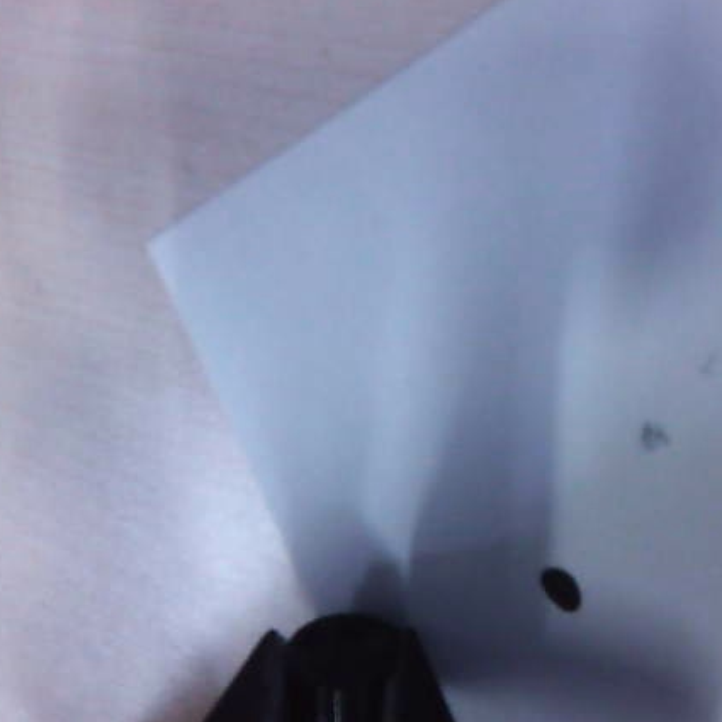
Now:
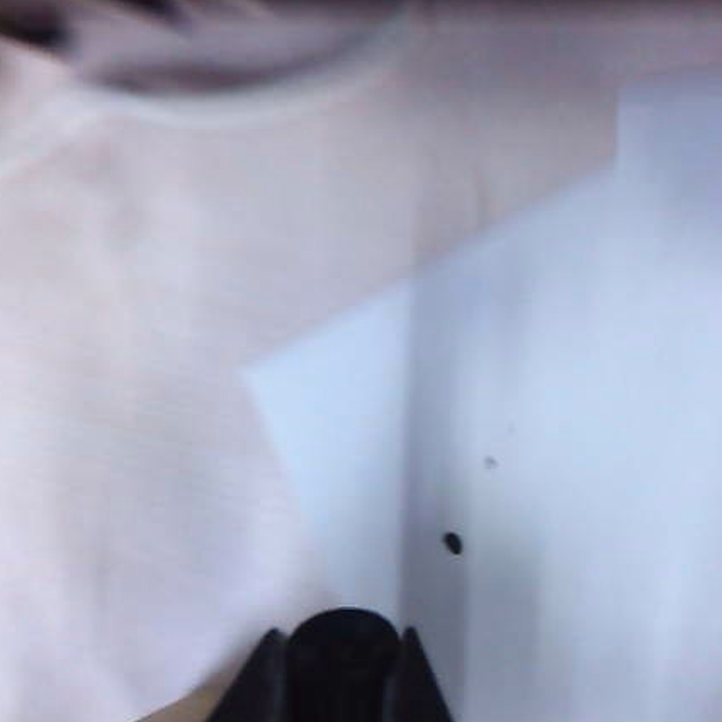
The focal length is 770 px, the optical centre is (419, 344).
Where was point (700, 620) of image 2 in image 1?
out of view
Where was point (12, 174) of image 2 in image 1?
out of view
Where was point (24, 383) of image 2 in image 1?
out of view
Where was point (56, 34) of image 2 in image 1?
out of view
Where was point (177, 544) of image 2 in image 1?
[80, 525]
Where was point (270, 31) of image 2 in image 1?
out of view
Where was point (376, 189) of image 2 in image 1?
out of view
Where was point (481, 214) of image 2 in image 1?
out of view
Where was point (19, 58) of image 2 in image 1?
out of view
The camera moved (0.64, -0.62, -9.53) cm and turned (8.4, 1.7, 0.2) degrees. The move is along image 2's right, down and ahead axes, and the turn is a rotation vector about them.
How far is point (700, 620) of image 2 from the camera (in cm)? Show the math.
Same point in image 1: out of view, so can't triangulate
Depth by eye ≈ 15.9 cm
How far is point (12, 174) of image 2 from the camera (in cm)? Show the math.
Same point in image 1: out of view, so can't triangulate
Depth by eye ≈ 23.9 cm
